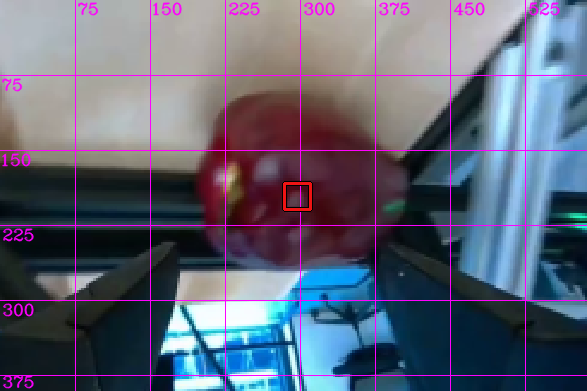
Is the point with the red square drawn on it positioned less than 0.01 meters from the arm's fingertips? No
